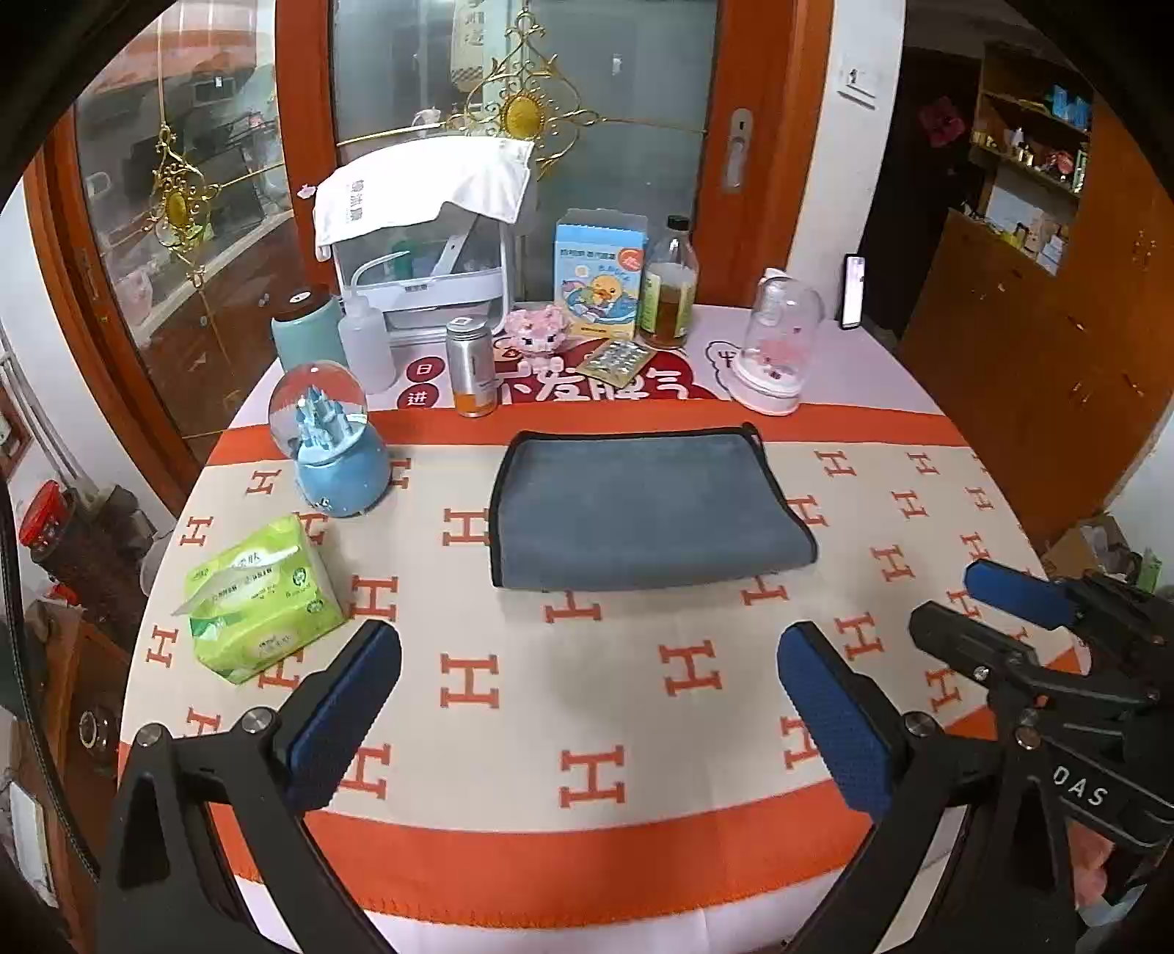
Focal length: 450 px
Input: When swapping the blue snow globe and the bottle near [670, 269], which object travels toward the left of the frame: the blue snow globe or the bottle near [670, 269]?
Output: The bottle.
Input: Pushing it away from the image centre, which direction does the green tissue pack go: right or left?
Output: Left.
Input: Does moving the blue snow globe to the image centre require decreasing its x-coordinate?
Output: No.
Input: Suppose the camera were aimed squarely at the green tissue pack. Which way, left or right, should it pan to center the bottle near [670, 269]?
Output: Right.
